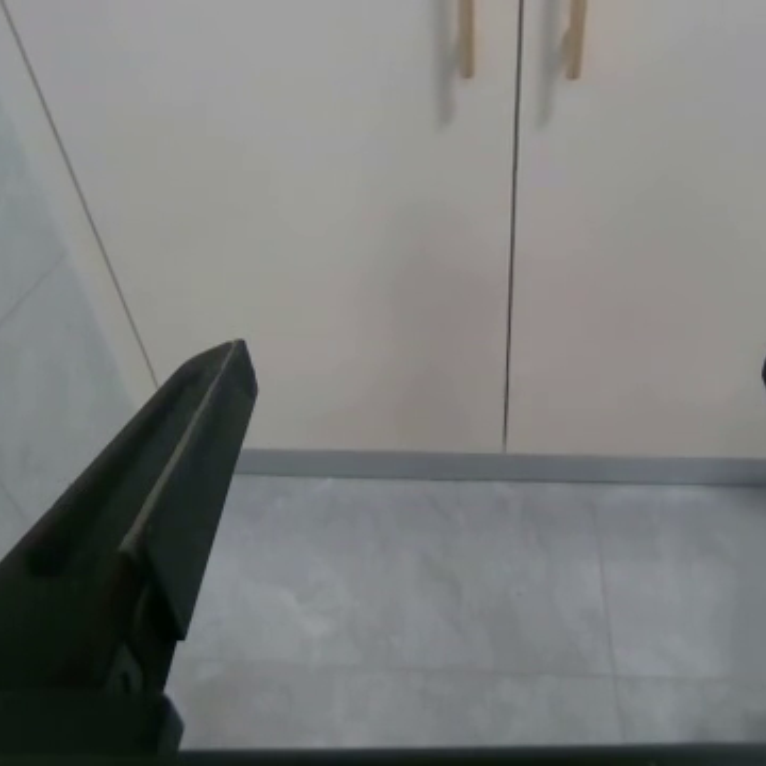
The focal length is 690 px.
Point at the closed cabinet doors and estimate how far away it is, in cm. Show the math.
Location: (422, 213)
Endpoints: (96, 226), (509, 226)
Apparent size = 509 - 96 = 413 px
Actual size ≈ 39.2 cm
Distance = focal length * actual size / apparent size = 690 * 39.2 / 413 = 65.5 cm
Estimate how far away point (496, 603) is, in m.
0.845
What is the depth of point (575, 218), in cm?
63.4
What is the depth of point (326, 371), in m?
0.778
